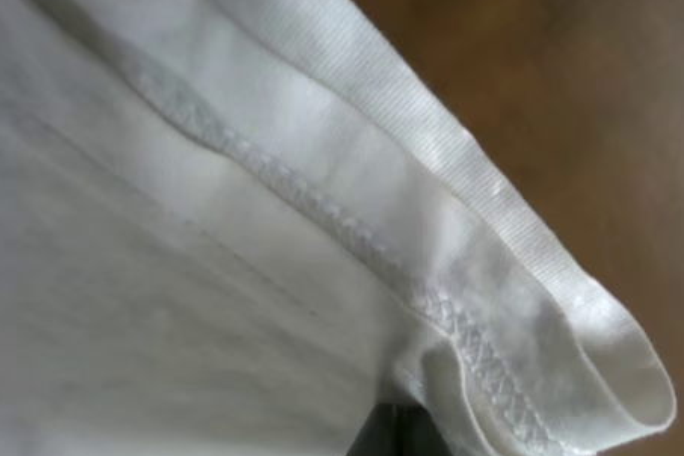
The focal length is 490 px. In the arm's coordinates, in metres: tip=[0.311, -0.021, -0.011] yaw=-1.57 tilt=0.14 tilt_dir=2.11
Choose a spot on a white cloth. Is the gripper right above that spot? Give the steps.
White cloth: at (233, 240)
Spot straight below the gripper: (398, 429)
Offset right in the image ≈ -0.026 m
Offset up in the image ≈ 0.040 m
Image right, in the arm's axes = (cos(yaw), sin(yaw)) = (cos(-1.57), sin(-1.57)) = (0.001, -1.000)
Image up, in the arm's axes = (-sin(yaw), cos(yaw)) = (1.000, 0.001)
Move = offset right * image right + offset up * image up = -0.026 * (0.001, -1.000) + 0.040 * (1.000, 0.001) = (0.040, 0.026) m
New position = tip + move = (0.311, -0.021) + (0.040, 0.026) = (0.351, 0.005) m
Distance to move = sqrt(0.040^2 + 0.026^2) = 0.048 m
Lined up (within 0.02 m)? 0.048 >= 0.02, so no
